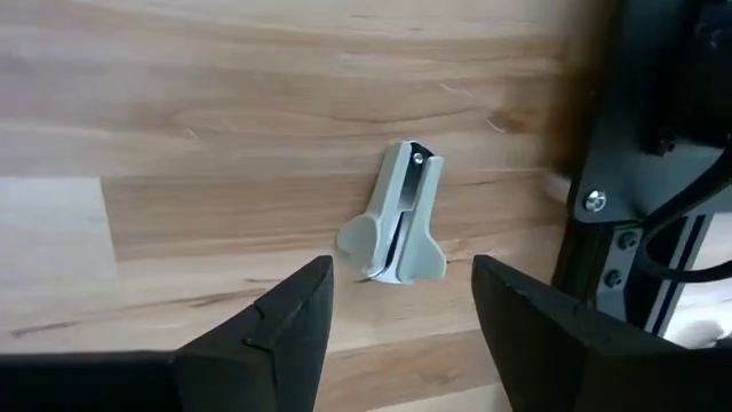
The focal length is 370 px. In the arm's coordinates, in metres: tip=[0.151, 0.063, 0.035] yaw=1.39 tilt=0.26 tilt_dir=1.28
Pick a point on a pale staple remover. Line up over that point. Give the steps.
Pale staple remover: at (395, 218)
Where the gripper would land: (357, 193)
Offset right in the picture ≈ 0.012 m
Offset up in the picture ≈ -0.006 m
Picture right, in the arm's axes = (cos(yaw), sin(yaw)) = (cos(1.39), sin(1.39)) = (0.180, 0.984)
Picture up, in the arm's axes = (-sin(yaw), cos(yaw)) = (-0.984, 0.180)
Move = offset right × picture right + offset up × picture up = 0.012 × (0.180, 0.984) + (-0.006) × (-0.984, 0.180) = (0.008, 0.011) m
New position = tip + move = (0.151, 0.063) + (0.008, 0.011) = (0.159, 0.074) m
Length of the move = √(0.008² + 0.011²) = 0.014 m
Lined up before moving (within 0.02 m)? 0.014 < 0.02, so yes
